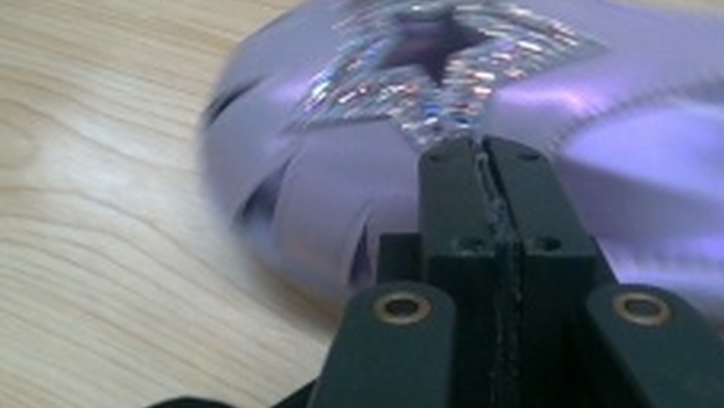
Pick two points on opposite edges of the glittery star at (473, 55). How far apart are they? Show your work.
True span ≈ 4.8 cm
Edge pixels: (311, 91), (576, 33)
Span in pixels = √((576 − 311)² + (91 − 33)²) = 271 px
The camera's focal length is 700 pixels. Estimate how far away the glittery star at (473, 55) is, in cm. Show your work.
Distance from the camera = focal length × true span ÷ span in pixels = 700 × 4.8 ÷ 271 = 12.4 cm
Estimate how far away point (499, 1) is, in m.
0.14
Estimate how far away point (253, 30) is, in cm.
18.0
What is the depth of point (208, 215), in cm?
15.5
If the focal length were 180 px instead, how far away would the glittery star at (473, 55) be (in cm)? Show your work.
Distance from the camera = focal length × true span ÷ span in pixels = 180 × 4.8 ÷ 271 = 3.2 cm
